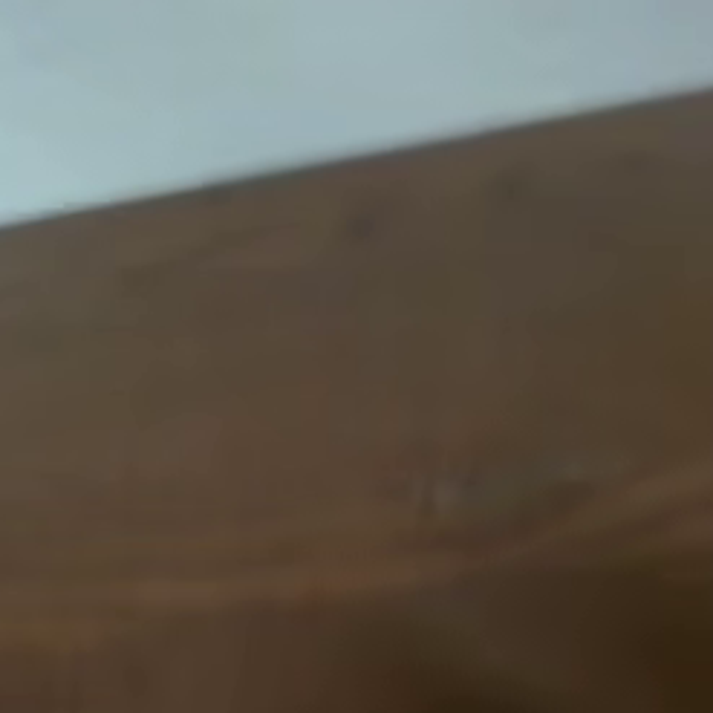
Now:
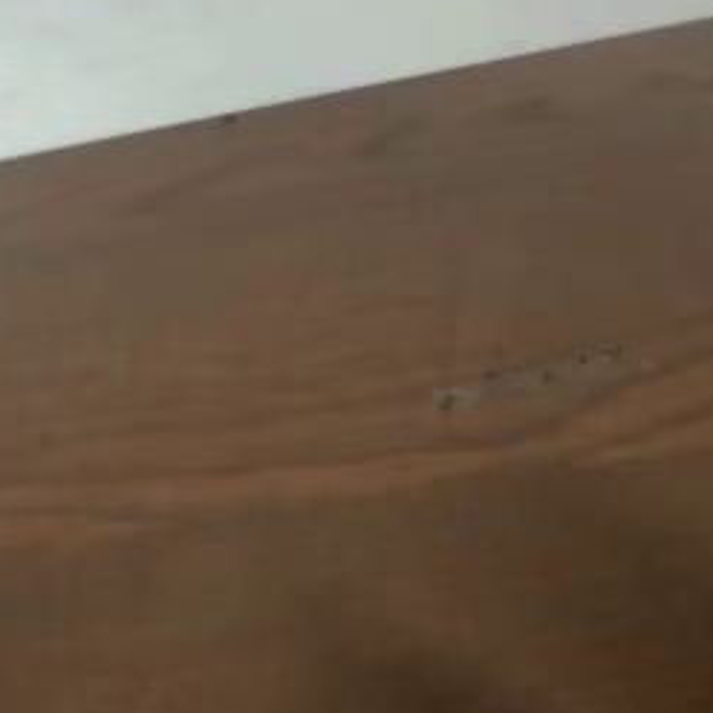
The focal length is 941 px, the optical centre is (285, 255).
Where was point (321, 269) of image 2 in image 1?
[309, 354]
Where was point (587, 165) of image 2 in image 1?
[565, 249]
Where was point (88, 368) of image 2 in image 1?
[82, 454]
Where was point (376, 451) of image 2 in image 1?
[362, 551]
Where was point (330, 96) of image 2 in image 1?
[316, 165]
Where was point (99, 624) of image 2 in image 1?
out of view
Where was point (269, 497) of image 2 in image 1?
[260, 597]
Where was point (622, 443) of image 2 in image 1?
[596, 547]
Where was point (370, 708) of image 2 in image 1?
out of view
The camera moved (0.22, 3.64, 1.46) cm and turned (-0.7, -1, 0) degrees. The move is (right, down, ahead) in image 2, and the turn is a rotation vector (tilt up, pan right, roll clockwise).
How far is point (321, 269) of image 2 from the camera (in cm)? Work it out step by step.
Same point in image 1: (309, 354)
Lens distortion: small
Without the rotation = (309, 354) rotated by (0.7, 1, 0) degrees = (325, 342)
Shift in y = 342 − 269 = 73 px
Pixels from centre = 342 − 255 = 87 px
Depth = (focal length × move down − pixels from centre × move ahead) / shift = (941 × 3.64 − 87 × 1.46) / 73 = (3425.24 − 127.02) / 73 = 3298.22 / 73 = 45.2 cm
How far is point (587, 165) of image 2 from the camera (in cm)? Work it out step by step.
Same point in image 1: (565, 249)
Lens distortion: small
Without the rotation = (565, 249) rotated by (0.7, 1, 0) degrees = (583, 237)
Shift in y = 237 − 165 = 72 px
Pixels from centre = 237 − 255 = -18 px
Depth = (focal length × move down − pixels from centre × move ahead) / shift = (941 × 3.64 − (-18) × 1.46) / 72 = (3425.24 − (-26.28)) / 72 = 3451.52 / 72 = 47.9 cm
